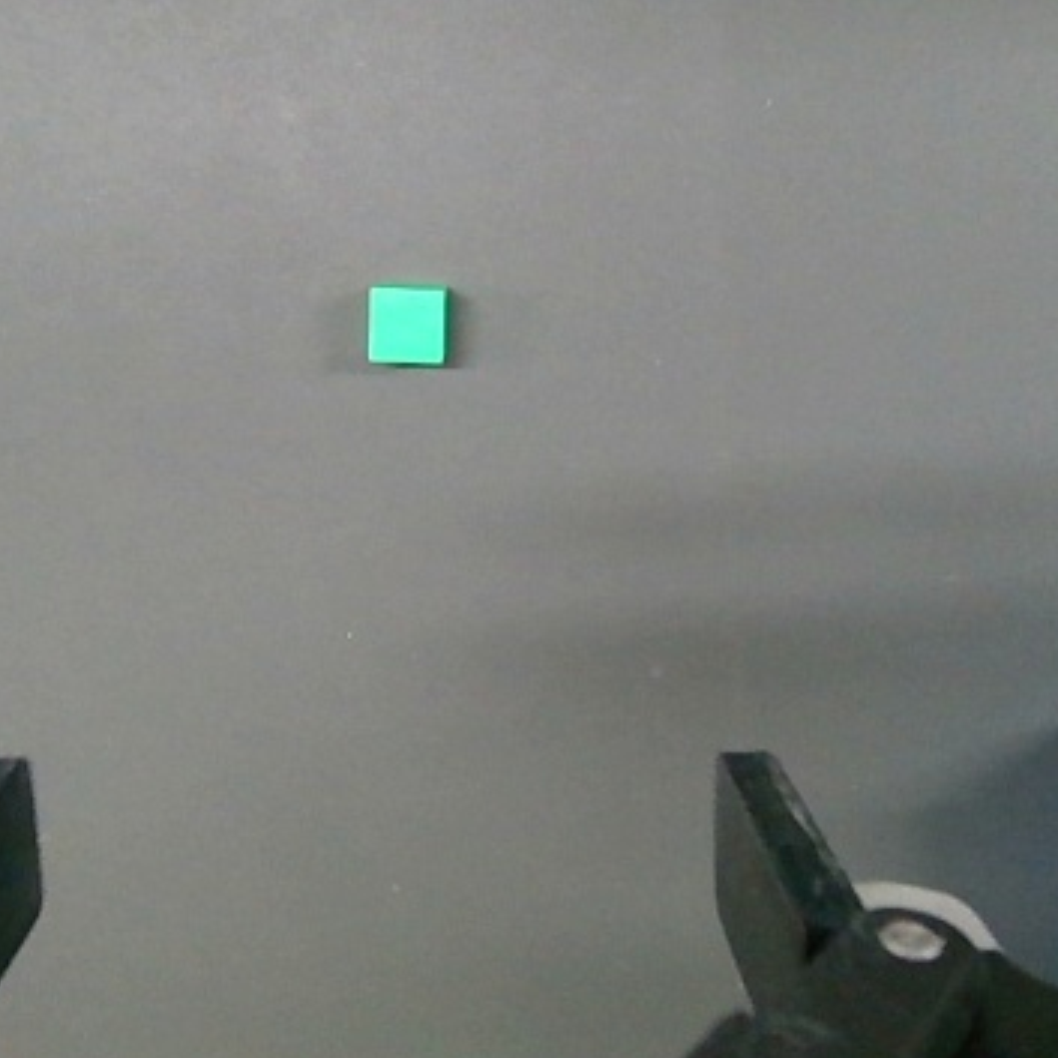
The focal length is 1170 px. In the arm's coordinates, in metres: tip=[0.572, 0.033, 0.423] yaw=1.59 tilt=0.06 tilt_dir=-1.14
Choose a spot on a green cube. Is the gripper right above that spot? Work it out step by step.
Green cube: at (406, 313)
Where the gripper would land: (479, 422)
Error right in the picture: about -0.033 m
Error up in the picture: about 0.057 m
Picture right, in the arm's axes = (cos(yaw), sin(yaw)) = (cos(1.59), sin(1.59)) = (-0.019, 1.000)
Picture up, in the arm's axes = (-sin(yaw), cos(yaw)) = (-1.000, -0.019)
Move = error right * picture right + error up * picture up = -0.033 * (-0.019, 1.000) + 0.057 * (-1.000, -0.019) = (-0.056, -0.034) m
Target = tip + move = (0.572, 0.033) + (-0.056, -0.034) = (0.516, -0.001) m
Distance to move = sqrt((-0.056)^2 + (-0.034)^2) = 0.066 m
Lined up (within 0.02 m)? 0.066 >= 0.02, so no
